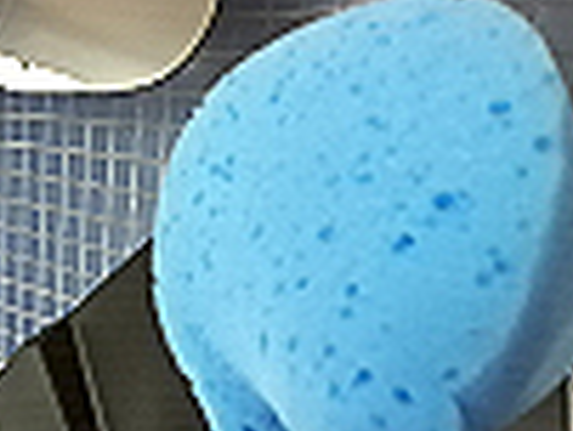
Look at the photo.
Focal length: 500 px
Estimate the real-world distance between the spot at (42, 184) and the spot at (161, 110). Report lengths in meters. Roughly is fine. Approx. 0.30 meters
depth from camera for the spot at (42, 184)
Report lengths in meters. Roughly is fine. Approx. 0.88 meters
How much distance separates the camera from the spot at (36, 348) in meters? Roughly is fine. Approx. 0.51 meters
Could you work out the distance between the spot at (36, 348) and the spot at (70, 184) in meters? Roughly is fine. Approx. 0.41 meters
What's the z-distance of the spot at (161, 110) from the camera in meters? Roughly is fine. Approx. 0.76 meters
